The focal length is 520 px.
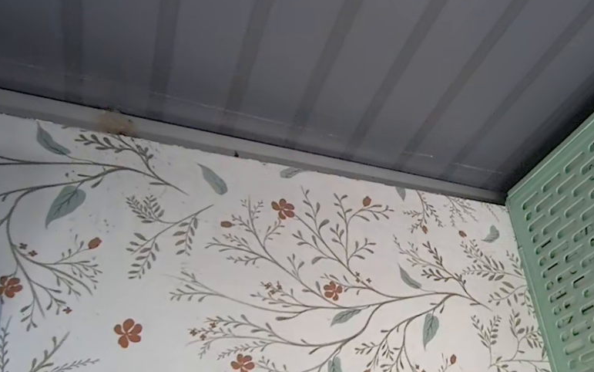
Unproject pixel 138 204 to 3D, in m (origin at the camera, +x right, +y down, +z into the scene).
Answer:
(-0.107, 0.015, 0.402)

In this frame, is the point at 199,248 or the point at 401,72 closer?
the point at 199,248

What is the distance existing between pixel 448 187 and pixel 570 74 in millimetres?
157

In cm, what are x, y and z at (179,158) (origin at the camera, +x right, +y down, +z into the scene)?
(-8.5, -1.7, 43.1)

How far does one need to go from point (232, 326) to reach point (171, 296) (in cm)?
4.4

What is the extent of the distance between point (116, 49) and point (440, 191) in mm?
299

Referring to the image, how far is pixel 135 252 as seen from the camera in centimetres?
38.2

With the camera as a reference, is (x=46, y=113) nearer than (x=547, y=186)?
Yes

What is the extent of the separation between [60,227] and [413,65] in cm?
27.3

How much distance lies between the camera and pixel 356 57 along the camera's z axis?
414mm

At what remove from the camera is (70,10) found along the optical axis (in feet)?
1.28

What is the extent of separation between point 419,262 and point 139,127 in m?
0.25

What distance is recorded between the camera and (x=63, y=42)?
1.354 ft

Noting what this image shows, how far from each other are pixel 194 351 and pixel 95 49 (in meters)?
0.21

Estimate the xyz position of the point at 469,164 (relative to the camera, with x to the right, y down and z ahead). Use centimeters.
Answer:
(18.1, -2.1, 52.1)

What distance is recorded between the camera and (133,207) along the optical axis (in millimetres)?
400

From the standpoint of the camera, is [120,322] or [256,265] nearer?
[120,322]

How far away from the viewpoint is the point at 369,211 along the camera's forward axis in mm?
463

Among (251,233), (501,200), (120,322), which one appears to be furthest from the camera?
(501,200)

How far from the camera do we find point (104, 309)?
0.36 m

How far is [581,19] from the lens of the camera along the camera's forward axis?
37.5 centimetres

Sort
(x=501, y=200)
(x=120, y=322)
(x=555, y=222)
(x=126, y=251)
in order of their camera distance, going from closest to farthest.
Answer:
(x=120, y=322)
(x=126, y=251)
(x=555, y=222)
(x=501, y=200)

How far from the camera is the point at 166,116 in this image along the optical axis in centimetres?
47.0
